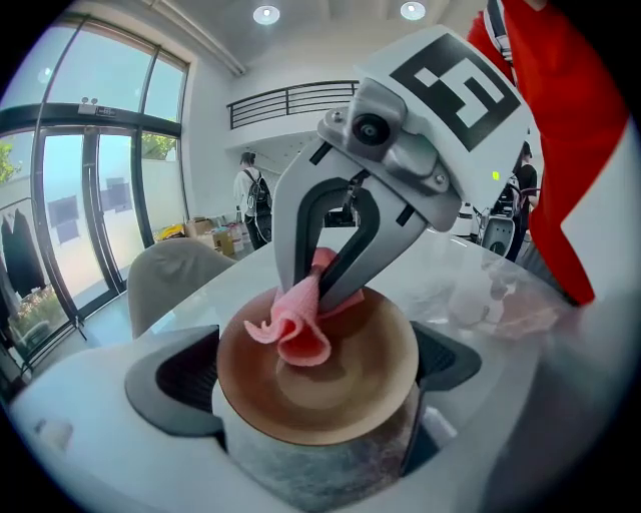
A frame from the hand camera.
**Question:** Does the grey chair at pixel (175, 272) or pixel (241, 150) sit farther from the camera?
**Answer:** pixel (241, 150)

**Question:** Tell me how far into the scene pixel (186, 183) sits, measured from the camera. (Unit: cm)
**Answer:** 234.1

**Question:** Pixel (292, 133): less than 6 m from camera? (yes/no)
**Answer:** yes

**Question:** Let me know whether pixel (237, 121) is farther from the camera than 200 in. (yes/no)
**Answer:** no

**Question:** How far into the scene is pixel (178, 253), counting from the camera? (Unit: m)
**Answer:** 0.368

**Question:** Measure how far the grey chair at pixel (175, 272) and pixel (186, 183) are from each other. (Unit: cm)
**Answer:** 332.8

